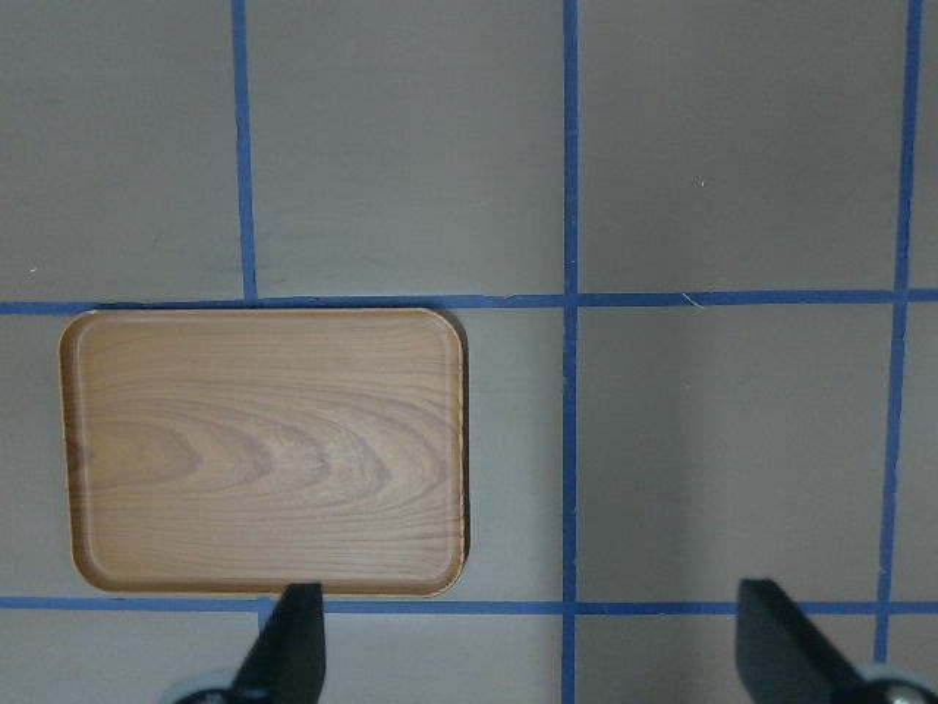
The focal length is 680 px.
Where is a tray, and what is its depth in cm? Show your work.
Position in the image: (255, 451)
Edges: (66, 452), (462, 452)
Size in the image = 462 - 66 = 396 px
Physical size: about 31.3 cm
Depth = focal length * physical size / size in the image = 680 * 31.3 / 396 = 53.7 cm
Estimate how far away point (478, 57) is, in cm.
49.9
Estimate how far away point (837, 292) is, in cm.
50.3
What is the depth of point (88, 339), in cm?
52.9
